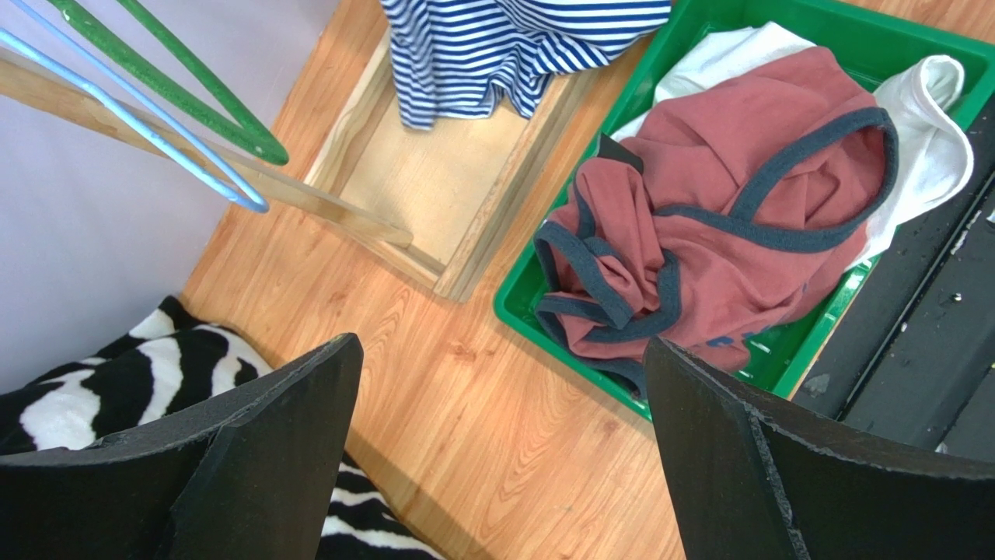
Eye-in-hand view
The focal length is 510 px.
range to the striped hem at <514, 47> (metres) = 0.497
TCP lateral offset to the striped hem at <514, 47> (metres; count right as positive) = +0.006
